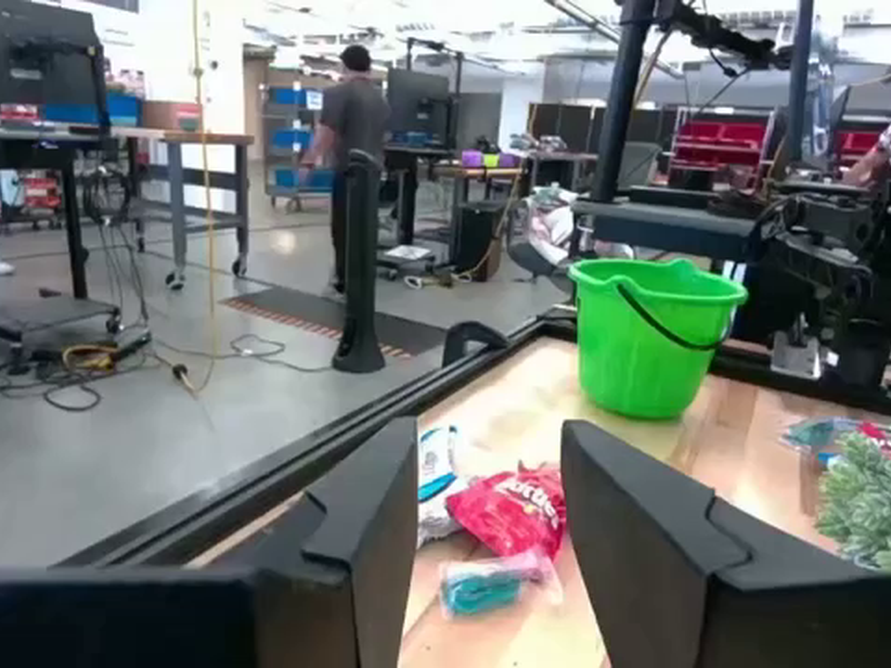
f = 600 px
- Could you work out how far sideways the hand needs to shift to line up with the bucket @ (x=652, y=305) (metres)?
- 0.173m right
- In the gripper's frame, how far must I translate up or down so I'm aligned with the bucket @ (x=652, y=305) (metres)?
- 0.093m down
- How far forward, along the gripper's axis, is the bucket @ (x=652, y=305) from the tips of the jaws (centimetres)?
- 40.2cm
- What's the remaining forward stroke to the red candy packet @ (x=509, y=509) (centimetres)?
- 22.6cm
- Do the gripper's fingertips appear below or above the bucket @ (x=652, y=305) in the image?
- below
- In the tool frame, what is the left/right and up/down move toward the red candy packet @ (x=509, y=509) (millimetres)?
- 34mm right, 176mm down
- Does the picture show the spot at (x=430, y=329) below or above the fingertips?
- above
